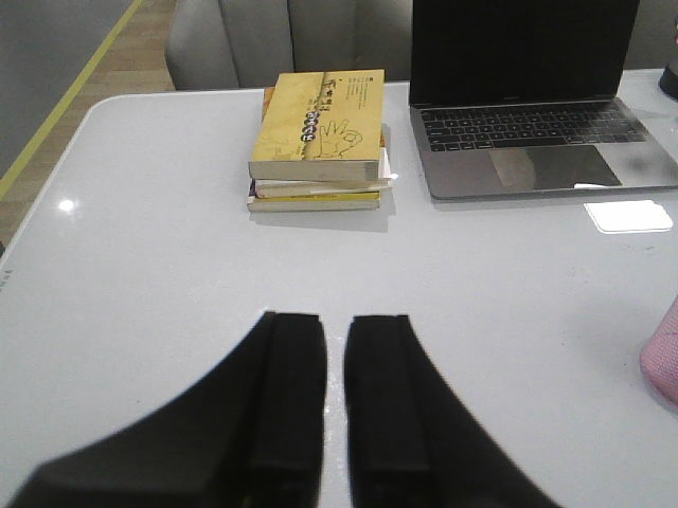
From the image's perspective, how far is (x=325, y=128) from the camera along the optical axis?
2.006 feet

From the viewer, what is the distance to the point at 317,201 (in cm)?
59.7

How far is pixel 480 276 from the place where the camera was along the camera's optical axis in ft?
1.71

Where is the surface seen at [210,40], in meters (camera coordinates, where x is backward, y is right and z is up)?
(-0.974, -0.241, 0.354)

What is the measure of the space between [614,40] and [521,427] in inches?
22.28

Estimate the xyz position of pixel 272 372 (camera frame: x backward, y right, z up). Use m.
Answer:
(-0.094, -0.012, -0.025)

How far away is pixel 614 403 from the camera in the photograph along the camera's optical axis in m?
0.42

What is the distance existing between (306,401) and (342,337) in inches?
15.57

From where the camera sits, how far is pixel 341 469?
0.39m

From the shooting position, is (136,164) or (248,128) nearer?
(136,164)

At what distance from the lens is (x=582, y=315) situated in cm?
48.4

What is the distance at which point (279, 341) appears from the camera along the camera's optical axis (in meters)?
0.10

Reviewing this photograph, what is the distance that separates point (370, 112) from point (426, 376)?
1.856ft

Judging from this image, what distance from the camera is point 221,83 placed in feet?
3.34

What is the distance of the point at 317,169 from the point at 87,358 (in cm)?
29.0

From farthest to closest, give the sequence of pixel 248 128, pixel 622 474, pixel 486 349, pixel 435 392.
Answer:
1. pixel 248 128
2. pixel 486 349
3. pixel 622 474
4. pixel 435 392

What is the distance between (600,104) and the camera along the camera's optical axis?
74.2cm

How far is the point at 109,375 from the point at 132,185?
0.898 feet

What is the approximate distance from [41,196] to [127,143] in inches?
5.24

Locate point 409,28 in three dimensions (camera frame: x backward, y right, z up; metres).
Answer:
(-0.974, 0.129, 0.378)

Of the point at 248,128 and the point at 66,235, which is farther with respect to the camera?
the point at 248,128

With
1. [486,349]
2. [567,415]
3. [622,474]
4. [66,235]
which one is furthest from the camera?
[66,235]

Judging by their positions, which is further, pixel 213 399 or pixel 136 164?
pixel 136 164
